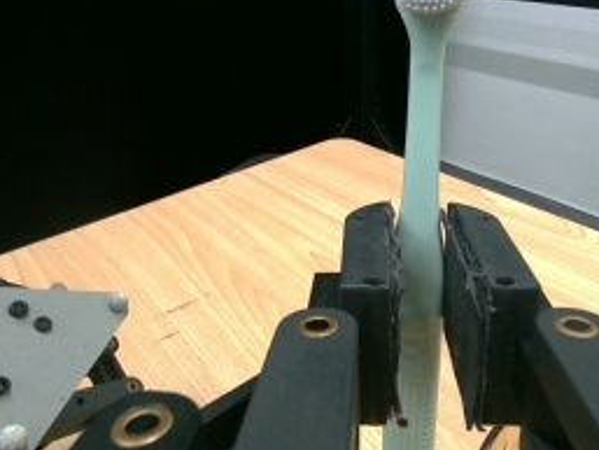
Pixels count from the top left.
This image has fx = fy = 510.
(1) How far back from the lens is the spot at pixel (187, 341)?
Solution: 1.0 feet.
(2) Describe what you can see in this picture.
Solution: A black gripper has its two jaws on either side of an upright, pale green toothbrush. Behind it is a light wooden table with a rounded corner. The background is mostly dark, with a pale grey panel on the right.
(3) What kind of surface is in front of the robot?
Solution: A light wooden table
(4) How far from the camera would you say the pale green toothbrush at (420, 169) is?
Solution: 0.3 feet.
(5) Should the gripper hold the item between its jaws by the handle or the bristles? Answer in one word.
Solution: Handle
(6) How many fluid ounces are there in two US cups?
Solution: Two US cups hold 16 US fluid ounces.
